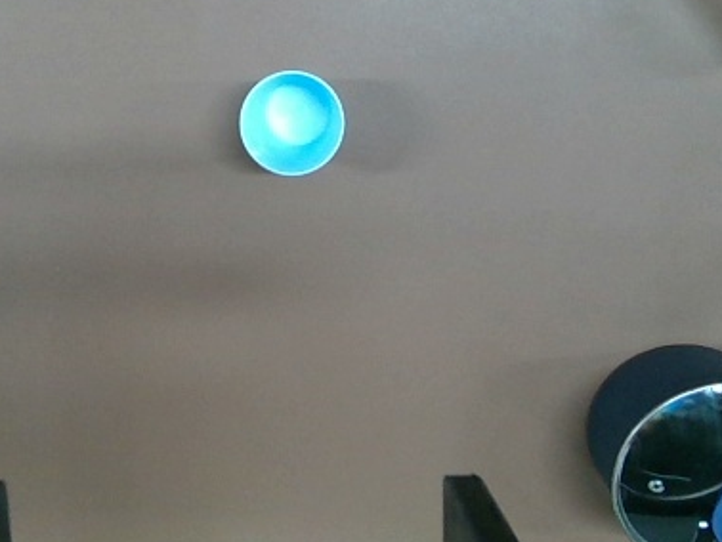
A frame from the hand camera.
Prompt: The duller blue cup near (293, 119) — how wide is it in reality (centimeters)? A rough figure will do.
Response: Around 8 centimeters.

